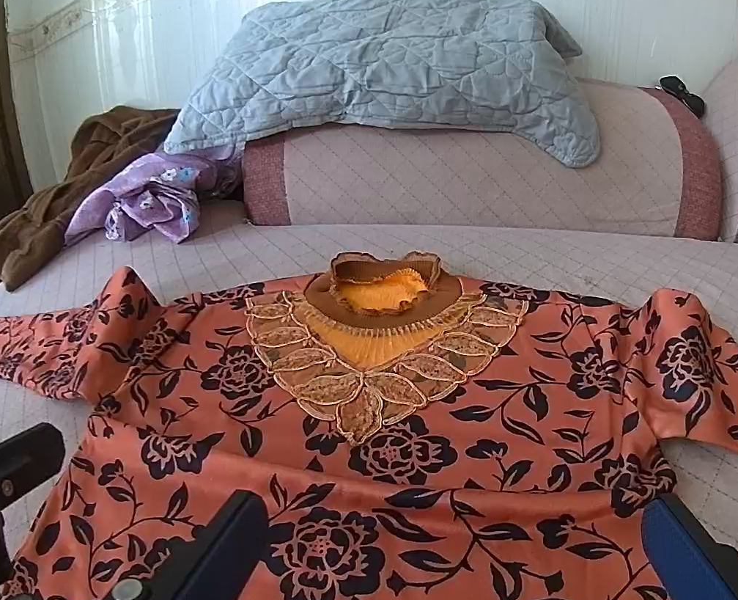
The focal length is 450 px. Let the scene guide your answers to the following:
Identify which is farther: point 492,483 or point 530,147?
point 530,147

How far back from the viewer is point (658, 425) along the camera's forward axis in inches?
10.38

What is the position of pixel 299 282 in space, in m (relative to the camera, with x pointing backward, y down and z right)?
(-0.496, -0.020, -0.077)

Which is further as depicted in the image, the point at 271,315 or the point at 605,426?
the point at 271,315

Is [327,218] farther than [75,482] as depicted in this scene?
Yes

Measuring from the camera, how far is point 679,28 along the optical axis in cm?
65.8

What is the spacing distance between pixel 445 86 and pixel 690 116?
0.44 meters

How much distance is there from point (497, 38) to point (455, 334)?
44.9cm

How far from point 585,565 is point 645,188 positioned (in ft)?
1.91

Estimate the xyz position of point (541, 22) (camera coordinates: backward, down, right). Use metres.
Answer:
(-0.571, -0.441, 0.239)

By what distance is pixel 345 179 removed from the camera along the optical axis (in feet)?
2.23

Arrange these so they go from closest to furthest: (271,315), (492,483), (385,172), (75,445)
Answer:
1. (492,483)
2. (75,445)
3. (271,315)
4. (385,172)

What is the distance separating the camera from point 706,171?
1.846 feet

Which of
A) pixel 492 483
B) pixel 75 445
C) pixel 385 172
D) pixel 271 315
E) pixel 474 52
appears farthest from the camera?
pixel 385 172

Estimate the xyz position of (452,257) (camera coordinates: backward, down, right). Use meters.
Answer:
(-0.534, -0.051, 0.098)

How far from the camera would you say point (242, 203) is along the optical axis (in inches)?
31.11

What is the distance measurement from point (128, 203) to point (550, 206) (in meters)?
0.66

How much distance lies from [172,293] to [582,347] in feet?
1.55

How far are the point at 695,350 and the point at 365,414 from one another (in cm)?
27.5

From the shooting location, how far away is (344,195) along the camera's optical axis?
27.17 inches

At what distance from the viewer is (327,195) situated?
27.39 inches

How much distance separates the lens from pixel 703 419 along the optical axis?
0.823 feet

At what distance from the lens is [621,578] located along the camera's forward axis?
0.19 metres
